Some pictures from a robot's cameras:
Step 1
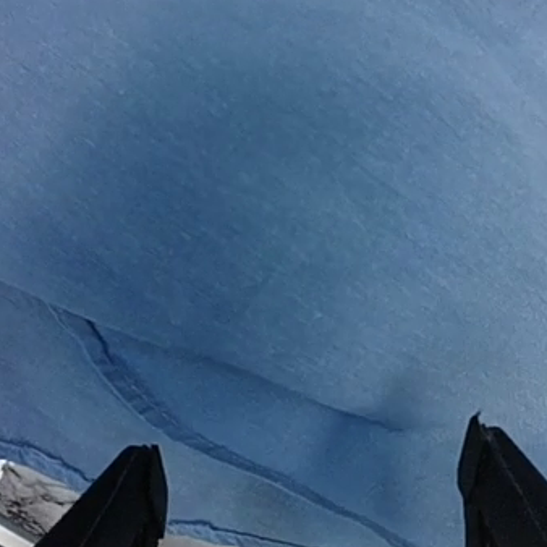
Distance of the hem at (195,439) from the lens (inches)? 5.3
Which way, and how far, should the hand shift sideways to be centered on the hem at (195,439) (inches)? left 1.1
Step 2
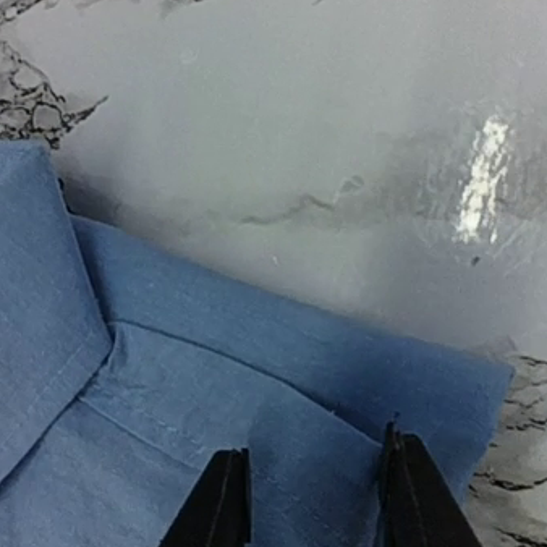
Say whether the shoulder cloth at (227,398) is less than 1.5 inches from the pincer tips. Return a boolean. True
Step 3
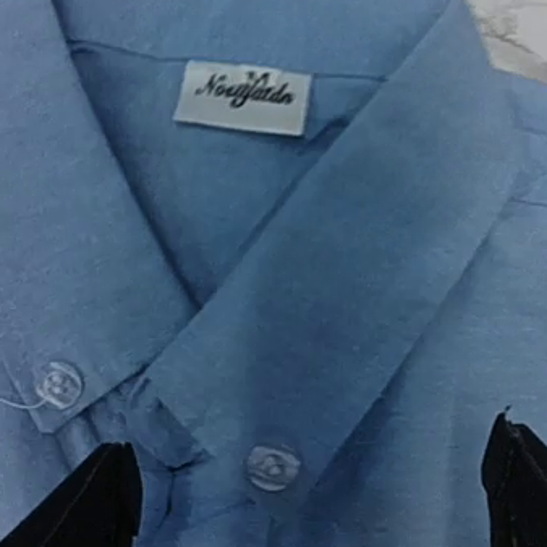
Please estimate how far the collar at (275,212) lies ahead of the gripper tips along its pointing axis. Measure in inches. 2.2
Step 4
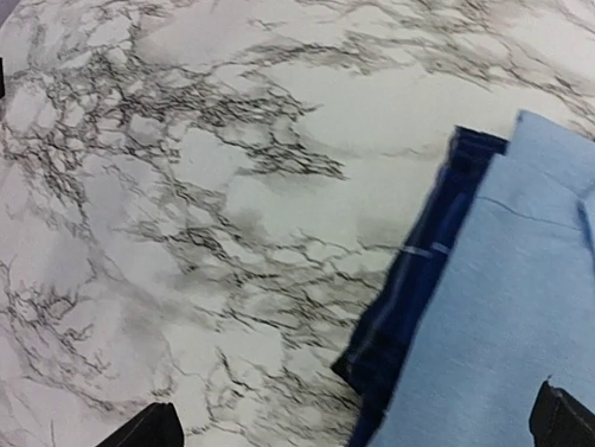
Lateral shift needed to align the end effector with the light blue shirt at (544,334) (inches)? right 2.9
